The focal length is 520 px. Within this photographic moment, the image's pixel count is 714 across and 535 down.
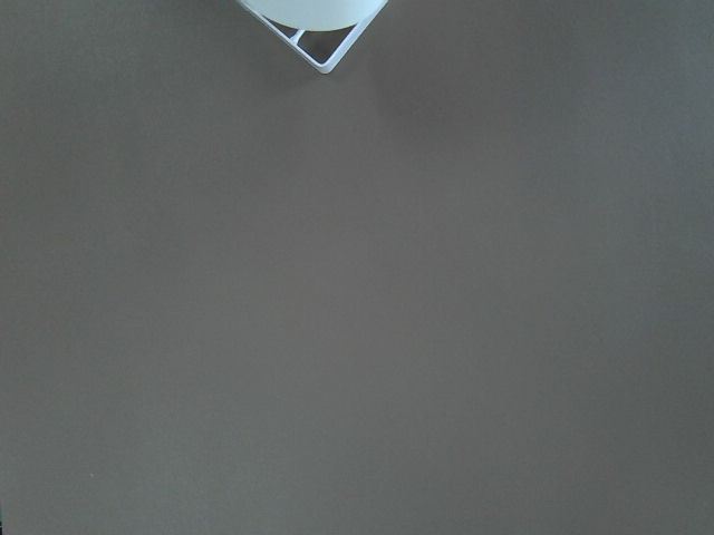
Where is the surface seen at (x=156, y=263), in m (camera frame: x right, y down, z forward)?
(-0.115, -0.004, 0.297)

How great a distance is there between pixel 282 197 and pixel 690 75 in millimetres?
223

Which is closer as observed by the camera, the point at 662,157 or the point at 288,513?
the point at 662,157

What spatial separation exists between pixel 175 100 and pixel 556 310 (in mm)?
239

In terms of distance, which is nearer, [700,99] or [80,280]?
[700,99]

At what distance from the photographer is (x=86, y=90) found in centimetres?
29.2

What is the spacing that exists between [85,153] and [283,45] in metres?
0.13

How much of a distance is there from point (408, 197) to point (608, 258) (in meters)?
0.11

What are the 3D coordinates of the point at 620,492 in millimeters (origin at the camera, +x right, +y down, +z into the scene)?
(146, 123, 286)

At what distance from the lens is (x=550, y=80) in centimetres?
27.2

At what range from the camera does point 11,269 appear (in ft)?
1.00

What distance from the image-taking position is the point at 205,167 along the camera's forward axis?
290 mm

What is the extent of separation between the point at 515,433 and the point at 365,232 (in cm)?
14.0

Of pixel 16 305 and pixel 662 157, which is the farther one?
pixel 16 305

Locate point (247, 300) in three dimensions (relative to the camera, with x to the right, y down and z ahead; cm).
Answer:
(-6.3, 1.7, 29.5)

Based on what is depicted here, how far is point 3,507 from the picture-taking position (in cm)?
31.9

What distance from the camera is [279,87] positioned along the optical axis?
282mm

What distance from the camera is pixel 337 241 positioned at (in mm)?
288

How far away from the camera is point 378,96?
11.00 inches

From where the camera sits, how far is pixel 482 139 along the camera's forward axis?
27.7 cm

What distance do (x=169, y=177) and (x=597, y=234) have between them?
237 millimetres
